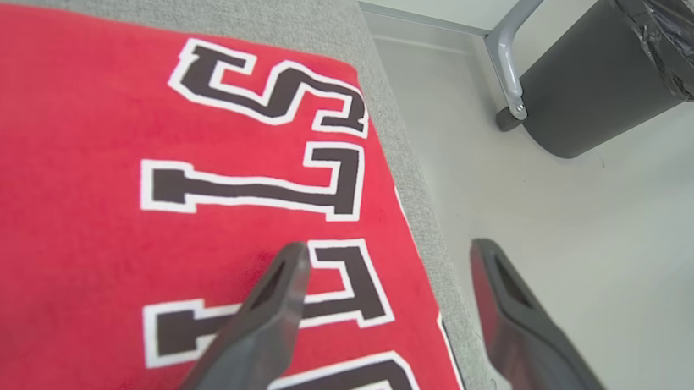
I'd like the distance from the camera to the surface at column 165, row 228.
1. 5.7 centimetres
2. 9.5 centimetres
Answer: 2
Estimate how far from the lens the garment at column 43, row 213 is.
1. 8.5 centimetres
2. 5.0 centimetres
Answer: 1
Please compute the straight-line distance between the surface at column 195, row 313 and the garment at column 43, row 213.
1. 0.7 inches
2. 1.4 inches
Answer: 2
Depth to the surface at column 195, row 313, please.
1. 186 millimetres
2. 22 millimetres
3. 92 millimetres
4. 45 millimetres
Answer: 3
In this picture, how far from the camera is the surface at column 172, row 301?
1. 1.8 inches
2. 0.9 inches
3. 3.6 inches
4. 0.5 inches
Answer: 3
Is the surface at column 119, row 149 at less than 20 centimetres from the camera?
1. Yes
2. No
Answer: 1
